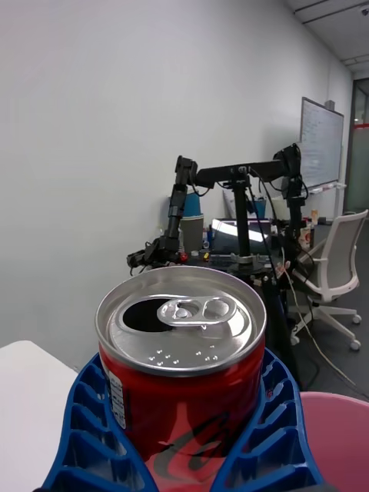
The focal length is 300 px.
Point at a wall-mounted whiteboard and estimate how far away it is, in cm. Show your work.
Location: (318, 144)
Edge pixels: (316, 186), (322, 106)
Span in pixels = √((322 − 316)² + (186 − 106)²) = 80 px
True span ≈ 88.9 cm
Distance = focal length × true span / span in pixels = 300 × 88.9 / 80 = 333.4 cm
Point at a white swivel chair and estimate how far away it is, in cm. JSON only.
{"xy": [335, 269], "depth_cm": 210.3}
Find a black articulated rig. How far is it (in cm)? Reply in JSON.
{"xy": [242, 215], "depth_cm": 81.9}
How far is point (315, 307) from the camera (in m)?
2.349
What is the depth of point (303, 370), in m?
1.881
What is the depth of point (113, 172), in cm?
167.1
